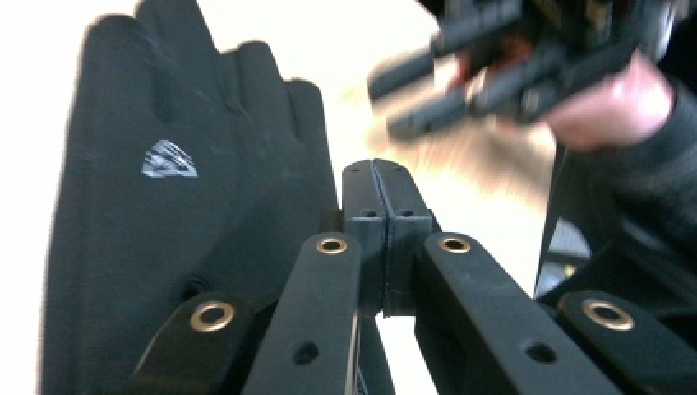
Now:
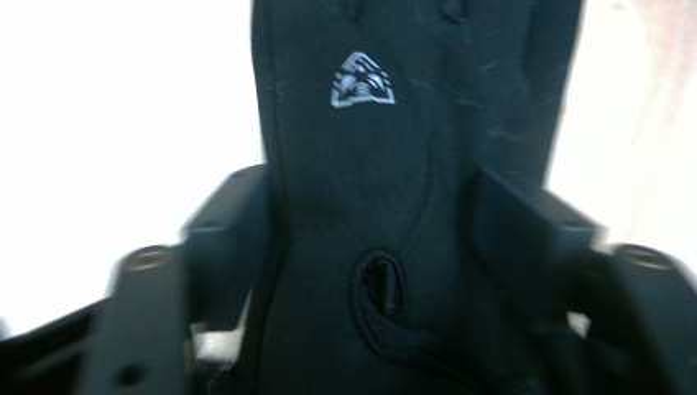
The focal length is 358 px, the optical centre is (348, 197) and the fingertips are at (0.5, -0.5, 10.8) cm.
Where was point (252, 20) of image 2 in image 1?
[72, 109]
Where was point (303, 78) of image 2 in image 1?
[117, 153]
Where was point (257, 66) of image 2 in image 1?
[73, 141]
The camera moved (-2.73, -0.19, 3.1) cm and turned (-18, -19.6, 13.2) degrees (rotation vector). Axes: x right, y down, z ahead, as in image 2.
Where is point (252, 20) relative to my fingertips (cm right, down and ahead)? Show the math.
In image 1: (72, 109)
Lens distortion: too large to triangulate
Depth ≈ 11.1 cm
Right of the camera = (x − centre x) × depth ÷ focal length = (252 − 348) × 11.1 ÷ 358 = -3.0 cm
Down from the camera = (y − centre y) × depth ÷ focal length = (20 − 197) × 11.1 ÷ 358 = -5.5 cm
From the fingertips = (right, down, depth) − fingertips = (-3.0, -5.5, 11.1) − (0.5, -0.5, 10.8) = (-3.5, -5.0, 0.3) cm
Between the fingers? no
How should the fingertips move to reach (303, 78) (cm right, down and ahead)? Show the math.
In image 1: (117, 153)
Lens distortion: small
Corrected for the turn = (117, 153) rotated by (18, 19.6, -13.2) degrees = (239, 85)
Shift in x = 239 − 303 = -64 px
Pixels from centre = 239 − 348 = -109 px
Depth = (focal length × move right − pixels from centre × move ahead) ÷ shift = (358 × (-2.73) − (-109) × 3.1) ÷ (-64) = (-977.34 − (-337.9)) ÷ (-64) = -639.44 ÷ (-64) = 10.0 cm
Right of the camera = (x − centre x) × depth ÷ focal length = (303 − 348) × 10.0 ÷ 358 = -1.3 cm
Down from the camera = (y − centre y) × depth ÷ focal length = (78 − 197) × 10.0 ÷ 358 = -3.3 cm
From the fingertips = (right, down, depth) − fingertips = (-1.3, -3.3, 10.0) − (0.5, -0.5, 10.8) = (-1.8, -2.8, -0.8) cm
Between the fingers? no
